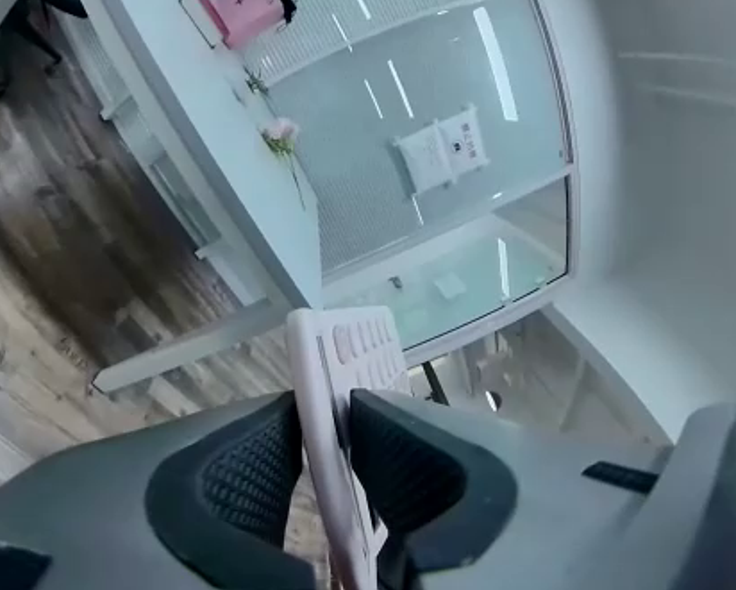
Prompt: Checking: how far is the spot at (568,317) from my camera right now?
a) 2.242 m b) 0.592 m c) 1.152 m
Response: a

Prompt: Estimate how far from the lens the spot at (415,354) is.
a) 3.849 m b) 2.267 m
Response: b

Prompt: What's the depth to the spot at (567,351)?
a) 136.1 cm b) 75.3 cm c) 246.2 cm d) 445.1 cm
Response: d

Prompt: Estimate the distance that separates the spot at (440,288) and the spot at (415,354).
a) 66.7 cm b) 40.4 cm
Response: a

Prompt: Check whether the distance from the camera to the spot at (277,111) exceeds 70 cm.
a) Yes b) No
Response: a

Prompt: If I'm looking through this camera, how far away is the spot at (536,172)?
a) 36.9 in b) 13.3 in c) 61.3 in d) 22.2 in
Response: c

